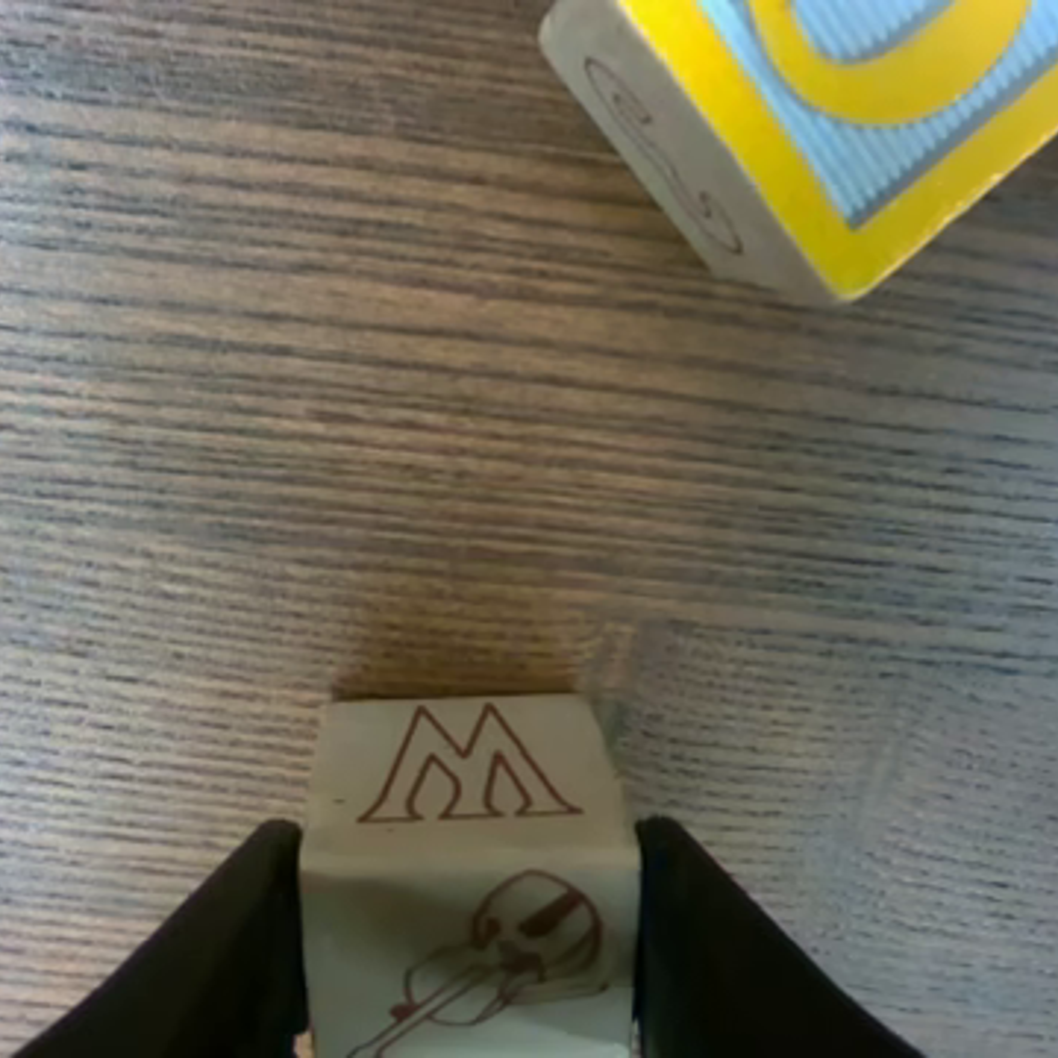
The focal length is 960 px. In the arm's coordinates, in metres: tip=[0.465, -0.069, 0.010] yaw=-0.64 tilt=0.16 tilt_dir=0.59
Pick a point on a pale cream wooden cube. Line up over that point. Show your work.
Pale cream wooden cube: pixel (468, 865)
Going straight down, the gripper lands at: (467, 868)
Offset right in the image ≈ 0.000 m
Offset up in the image ≈ 0.009 m
Image right, in the arm's axes = (cos(yaw), sin(yaw)) = (cos(-0.64), sin(-0.64)) = (0.802, -0.597)
Image up, in the arm's axes = (-sin(yaw), cos(yaw)) = (0.597, 0.802)
Move = offset right · image right + offset up · image up = 0.000 · (0.802, -0.597) + 0.009 · (0.597, 0.802) = (0.005, 0.007) m
Target = tip + move = (0.465, -0.069) + (0.005, 0.007) = (0.470, -0.062) m
Length of the move = √(0.005² + 0.007²) = 0.009 m
Lined up to begin with (within 0.02 m)? 0.009 < 0.02, so yes
